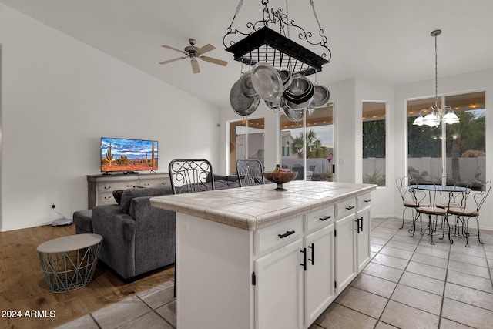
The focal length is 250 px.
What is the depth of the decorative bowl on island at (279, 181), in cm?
221.1
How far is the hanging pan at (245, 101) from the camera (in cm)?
225.6
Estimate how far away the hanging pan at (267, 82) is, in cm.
186.2
